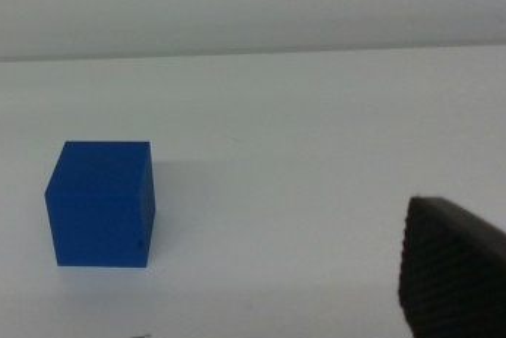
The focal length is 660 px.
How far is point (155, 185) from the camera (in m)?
0.429
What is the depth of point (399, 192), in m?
0.414
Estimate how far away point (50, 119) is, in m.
0.505
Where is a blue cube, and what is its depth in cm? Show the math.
Pixel: (100, 190)
Endpoints: (99, 265), (101, 142)
Span in the image = sqrt((101 - 99)^2 + (265 - 142)^2) = 123 px
True span: about 6.8 cm
Distance from the camera = focal length * true span / span in the image = 660 * 6.8 / 123 = 36.5 cm
